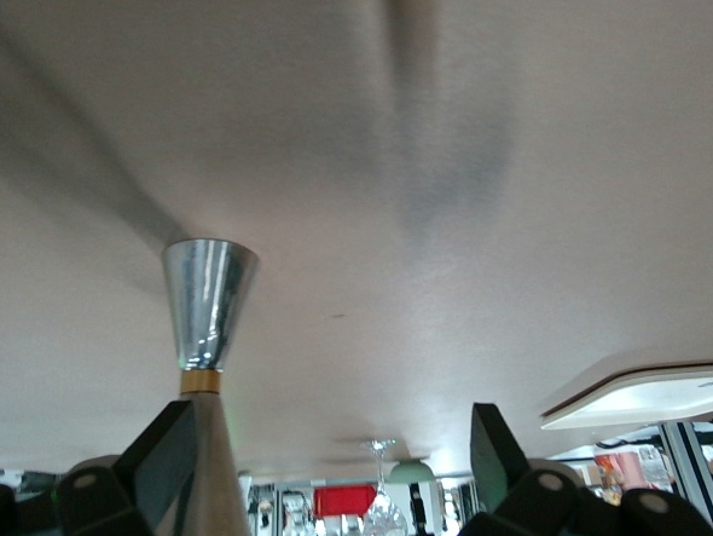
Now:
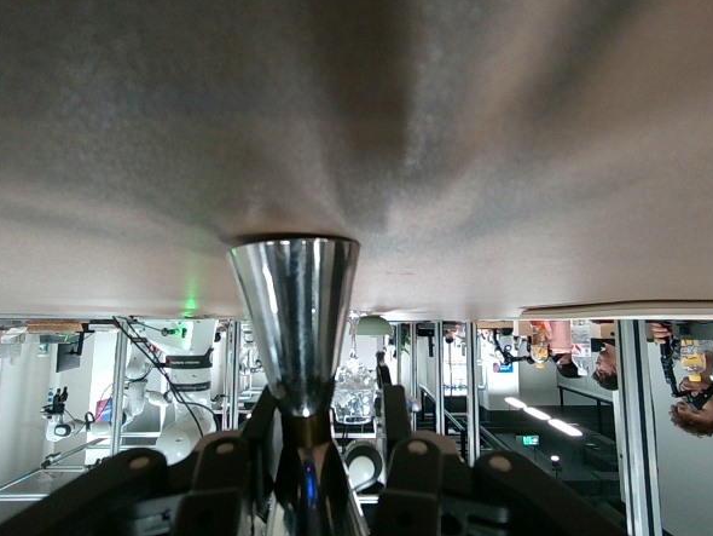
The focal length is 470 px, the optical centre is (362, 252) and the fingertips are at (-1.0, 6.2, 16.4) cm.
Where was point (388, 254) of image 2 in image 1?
[311, 281]
